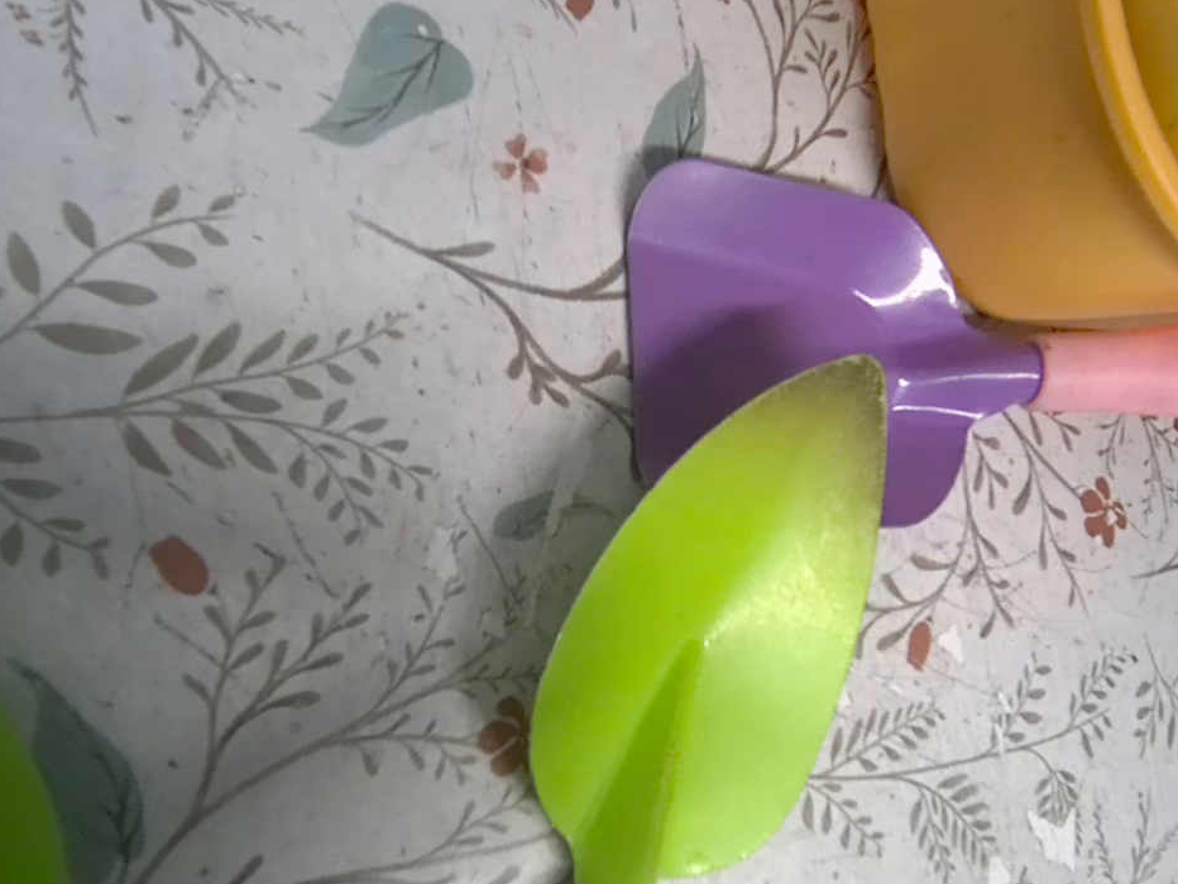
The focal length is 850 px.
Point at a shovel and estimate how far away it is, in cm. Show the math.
Position in the image: (709, 631)
Edge pixels: (533, 767), (749, 852)
Apparent size = √((749 − 533)² + (852 − 767)²) = 232 px
True size ≈ 4.3 cm
Depth = focal length × true size ÷ apparent size = 850 × 4.3 ÷ 232 = 15.8 cm
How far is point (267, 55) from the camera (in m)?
0.143
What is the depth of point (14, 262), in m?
0.124
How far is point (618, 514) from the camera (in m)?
0.166
